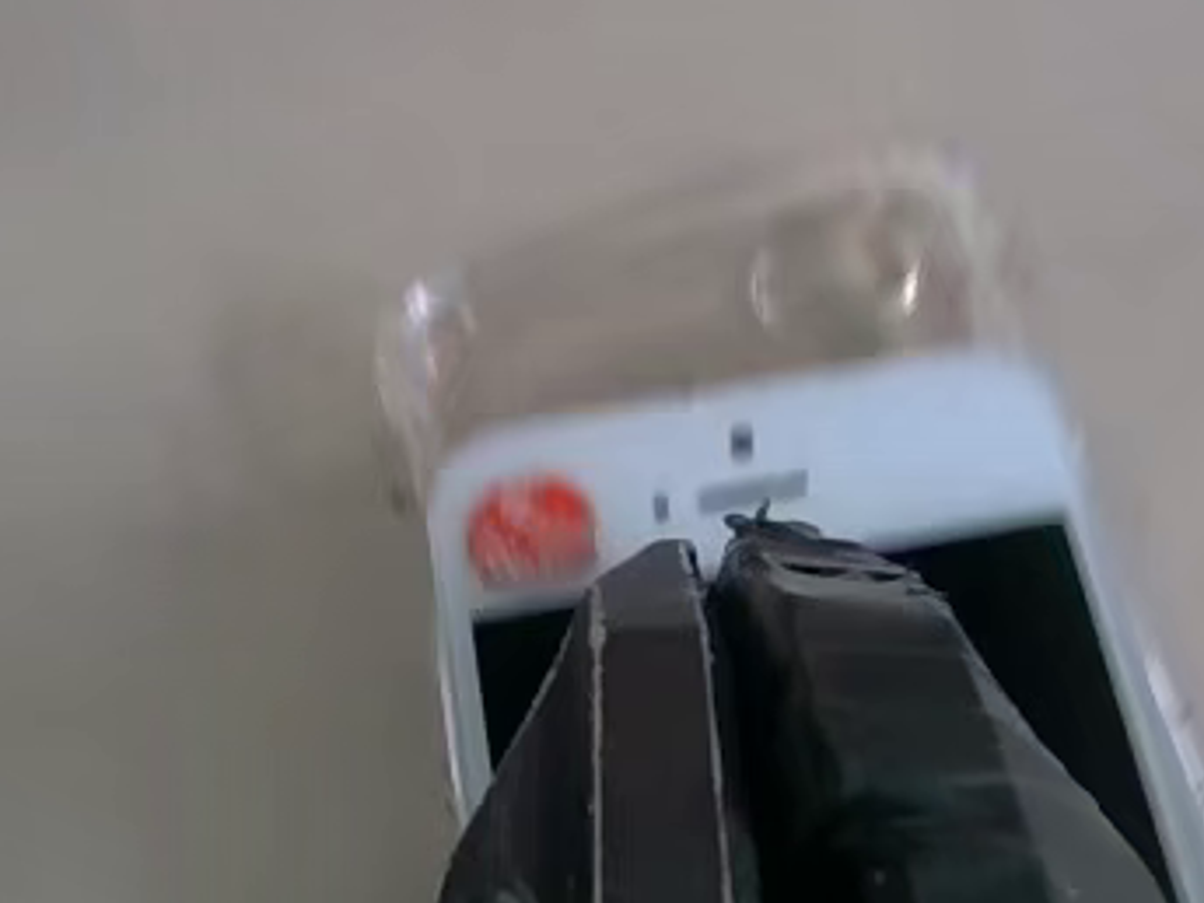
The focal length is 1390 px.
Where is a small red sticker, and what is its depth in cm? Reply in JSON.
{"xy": [530, 537], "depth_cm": 11.6}
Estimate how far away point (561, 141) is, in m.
0.141
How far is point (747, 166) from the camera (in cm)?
13.7
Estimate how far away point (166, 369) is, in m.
0.138
